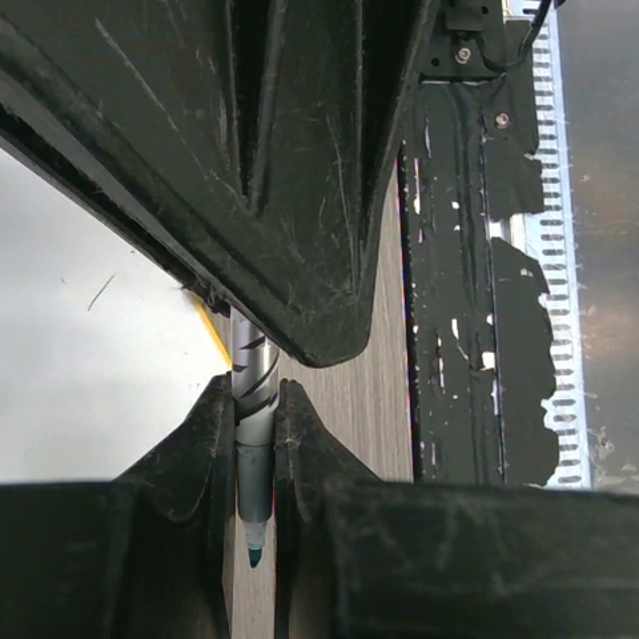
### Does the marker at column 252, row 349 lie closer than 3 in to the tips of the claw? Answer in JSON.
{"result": true}

